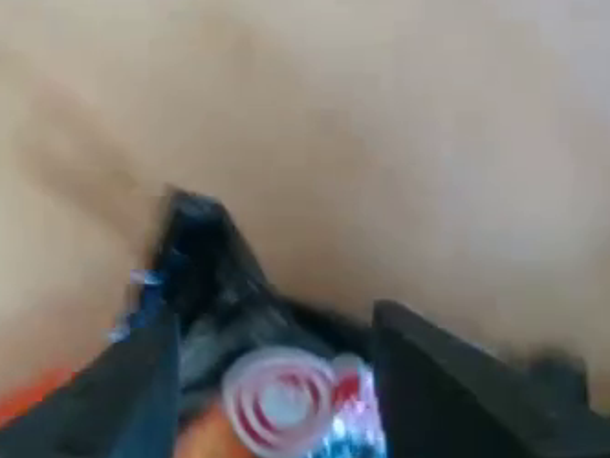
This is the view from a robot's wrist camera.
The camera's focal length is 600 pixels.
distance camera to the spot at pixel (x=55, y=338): 161 mm
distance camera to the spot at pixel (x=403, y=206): 163 mm
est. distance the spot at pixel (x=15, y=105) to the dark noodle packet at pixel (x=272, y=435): 104 mm
